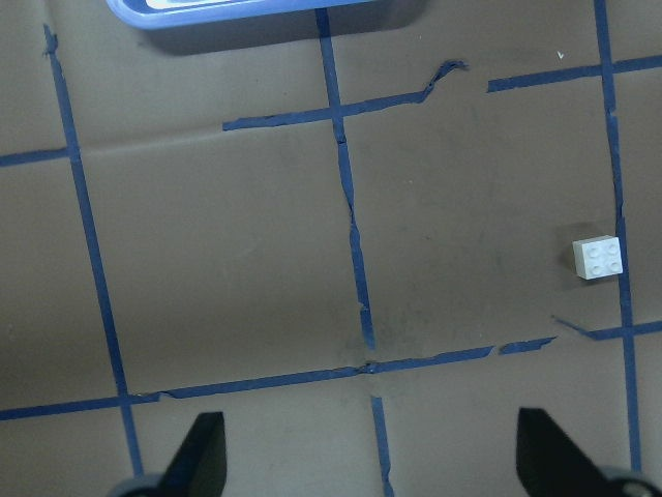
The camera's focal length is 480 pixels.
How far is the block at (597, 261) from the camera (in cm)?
41.8
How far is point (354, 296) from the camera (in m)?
0.45
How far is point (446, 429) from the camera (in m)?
0.46
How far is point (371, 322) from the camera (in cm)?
44.8
